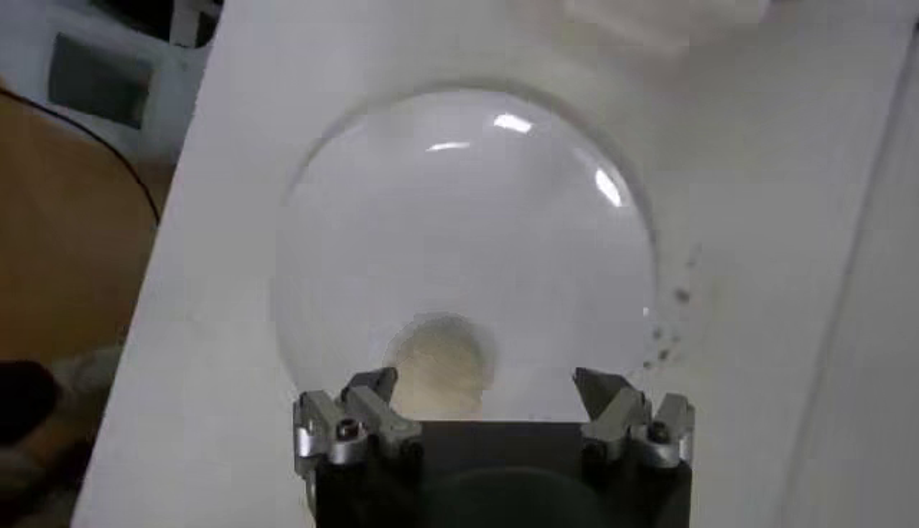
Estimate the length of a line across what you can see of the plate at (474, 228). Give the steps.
True span ≈ 30.5 cm
Edge pixels: (278, 252), (653, 256)
Span in the image = √((653 − 278)² + (256 − 252)²) = 375 px
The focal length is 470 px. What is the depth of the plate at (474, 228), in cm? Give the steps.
Depth = focal length × true span / span in the image = 470 × 30.5 / 375 = 38.2 cm
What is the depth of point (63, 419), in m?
0.956
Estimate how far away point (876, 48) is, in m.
0.424
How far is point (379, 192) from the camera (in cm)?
38.1
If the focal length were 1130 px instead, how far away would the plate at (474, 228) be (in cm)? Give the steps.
Depth = focal length × true span / span in the image = 1130 × 30.5 / 375 = 91.9 cm
